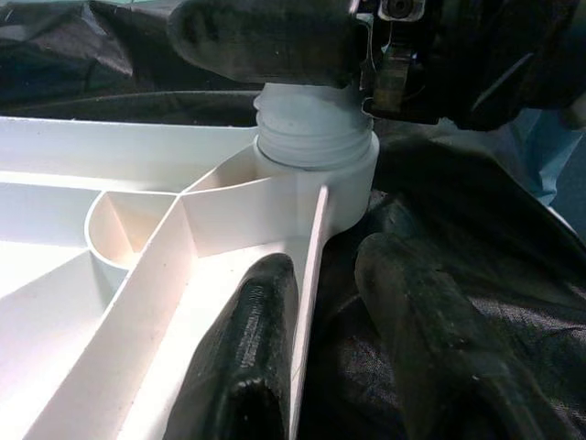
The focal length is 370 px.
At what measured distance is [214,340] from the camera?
0.220 ft

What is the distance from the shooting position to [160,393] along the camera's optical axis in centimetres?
10.6

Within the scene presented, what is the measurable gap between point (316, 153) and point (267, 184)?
0.065 feet

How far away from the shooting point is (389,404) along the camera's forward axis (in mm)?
90

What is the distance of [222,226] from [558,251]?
4.66 inches

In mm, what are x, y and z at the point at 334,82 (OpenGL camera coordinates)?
(11, 37, -98)

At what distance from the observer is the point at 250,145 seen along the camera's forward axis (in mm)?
151

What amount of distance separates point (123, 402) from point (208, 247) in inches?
2.29

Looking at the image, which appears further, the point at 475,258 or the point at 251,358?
the point at 475,258

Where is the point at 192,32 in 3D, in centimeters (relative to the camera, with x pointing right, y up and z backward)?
(-2.5, 4.6, -9.1)

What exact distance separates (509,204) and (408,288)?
101mm

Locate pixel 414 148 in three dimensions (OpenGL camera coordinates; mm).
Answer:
(57, 35, -176)

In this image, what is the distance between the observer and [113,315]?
0.10 meters

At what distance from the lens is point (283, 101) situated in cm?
11.8

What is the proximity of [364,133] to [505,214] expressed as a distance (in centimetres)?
6.5

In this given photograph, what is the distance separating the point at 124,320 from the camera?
0.10 m

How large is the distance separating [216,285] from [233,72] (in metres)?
0.07

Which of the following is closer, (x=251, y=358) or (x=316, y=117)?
(x=251, y=358)

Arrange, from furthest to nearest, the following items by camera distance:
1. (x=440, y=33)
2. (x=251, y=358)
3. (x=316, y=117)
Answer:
1. (x=316, y=117)
2. (x=440, y=33)
3. (x=251, y=358)

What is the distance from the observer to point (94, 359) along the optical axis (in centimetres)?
9.6

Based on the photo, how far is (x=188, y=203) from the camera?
0.13m

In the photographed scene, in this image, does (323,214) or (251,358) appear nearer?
(251,358)

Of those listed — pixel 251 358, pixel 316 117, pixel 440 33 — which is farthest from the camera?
pixel 316 117
